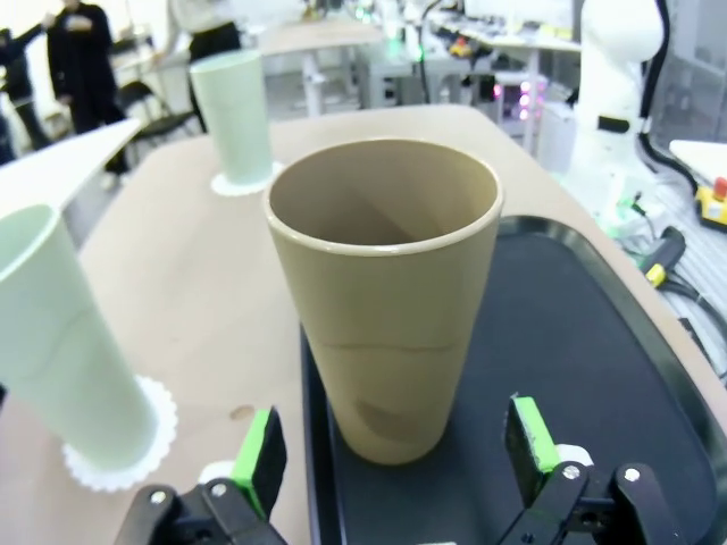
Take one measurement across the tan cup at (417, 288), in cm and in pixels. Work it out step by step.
Actual span ≈ 7.2 cm
Edges: (303, 327), (489, 264)
Span in pixels = sqrt((489 - 303)^2 + (327 - 264)^2) = 196 px
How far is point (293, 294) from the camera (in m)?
0.148
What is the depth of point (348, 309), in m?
0.129
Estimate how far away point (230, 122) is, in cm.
43.4
